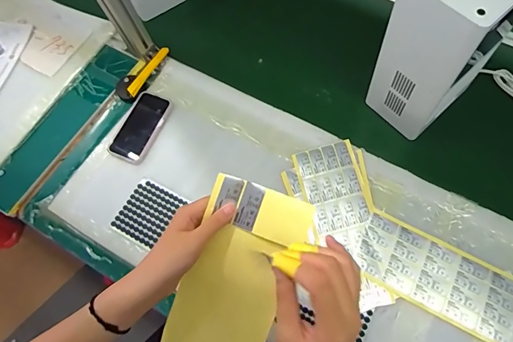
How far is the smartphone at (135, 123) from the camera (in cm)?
77.0
